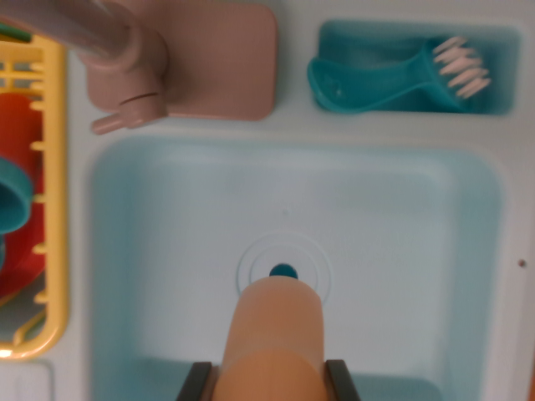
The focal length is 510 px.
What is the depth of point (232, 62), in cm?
22.2
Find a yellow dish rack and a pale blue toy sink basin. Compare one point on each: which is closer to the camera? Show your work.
Yellow dish rack: at (42, 54), depth ≈ 24.1 cm
Pale blue toy sink basin: at (389, 231), depth ≈ 30.8 cm
Comparison: 24.1 < 30.8
Closer to the camera: yellow dish rack
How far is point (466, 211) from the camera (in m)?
0.285
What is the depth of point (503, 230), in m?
0.248
